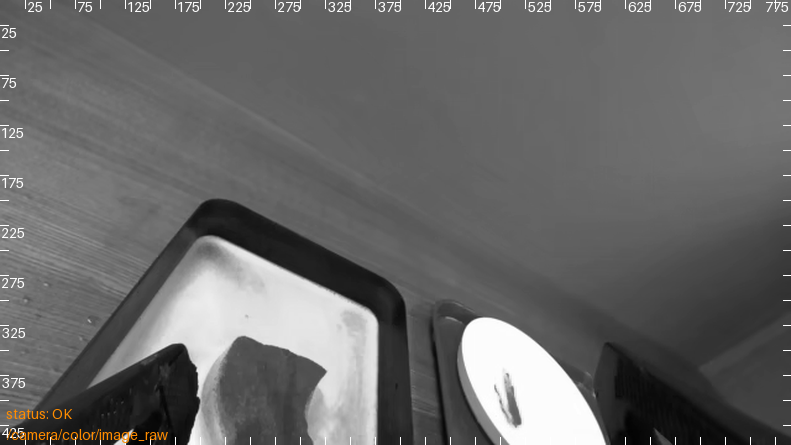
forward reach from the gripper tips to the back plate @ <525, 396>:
22.7 cm
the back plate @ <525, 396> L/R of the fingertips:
right
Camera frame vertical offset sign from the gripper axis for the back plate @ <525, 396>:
down
